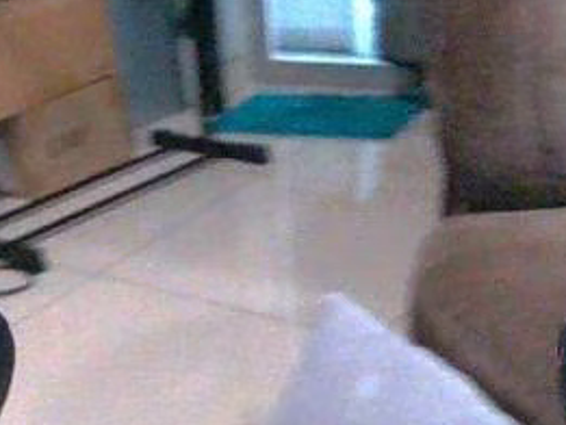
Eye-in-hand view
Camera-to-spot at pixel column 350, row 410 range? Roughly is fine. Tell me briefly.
Estimated at 58cm.

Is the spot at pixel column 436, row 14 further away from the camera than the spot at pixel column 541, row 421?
yes

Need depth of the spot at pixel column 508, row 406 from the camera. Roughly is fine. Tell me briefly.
Depth: 56cm.

